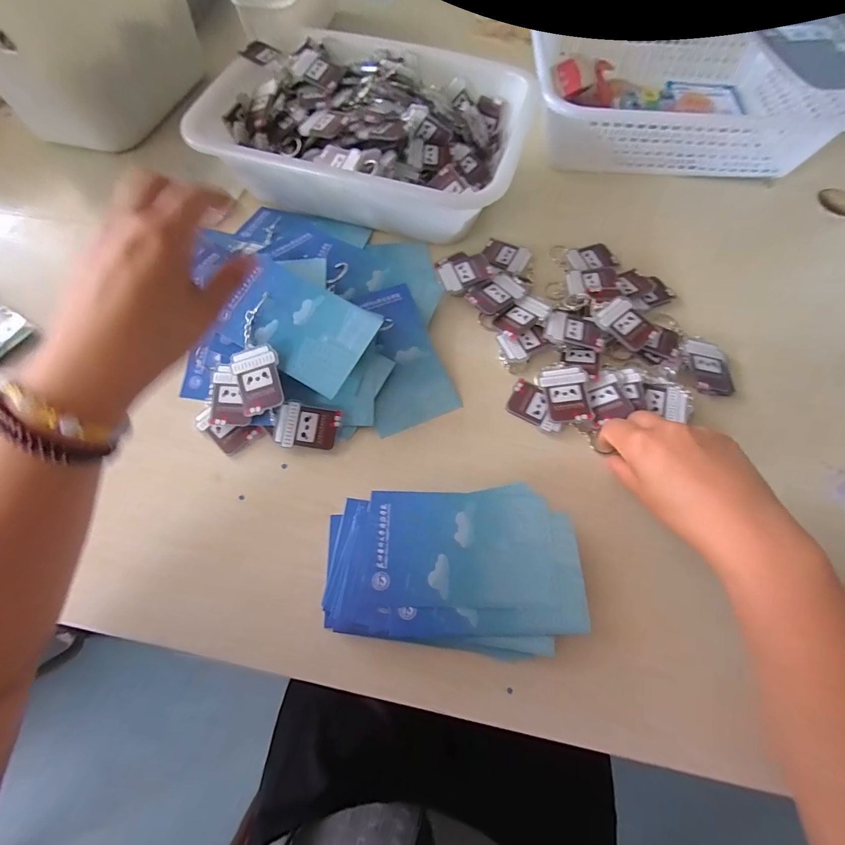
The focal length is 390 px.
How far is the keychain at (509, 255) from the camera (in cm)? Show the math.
Edges: (481, 252), (530, 266)
True size ≈ 5.4 cm
Size in pixels = sqrt((530 - 481)^2 + (266 - 252)^2) = 51 px
Depth = focal length * true size / size in pixels = 390 * 5.4 / 51 = 41.3 cm
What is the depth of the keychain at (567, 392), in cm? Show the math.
Edges: (564, 366), (564, 424)
True size ≈ 5.1 cm
Size in pixels = 424 - 366 = 58 px
Depth = focal length * true size / size in pixels = 390 * 5.1 / 58 = 34.3 cm
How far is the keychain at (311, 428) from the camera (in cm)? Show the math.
Edges: (274, 425), (340, 425)
True size ≈ 5.6 cm
Size in pixels = 340 - 274 = 66 px
Depth = focal length * true size / size in pixels = 390 * 5.6 / 66 = 33.1 cm
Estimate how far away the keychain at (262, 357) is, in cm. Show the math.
Edges: (245, 314), (263, 414)
True size ≈ 8.4 cm
Size in pixels = sqrt((263 - 245)^2 + (414 - 314)^2) = 102 px
Depth = focal length * true size / size in pixels = 390 * 8.4 / 102 = 32.1 cm
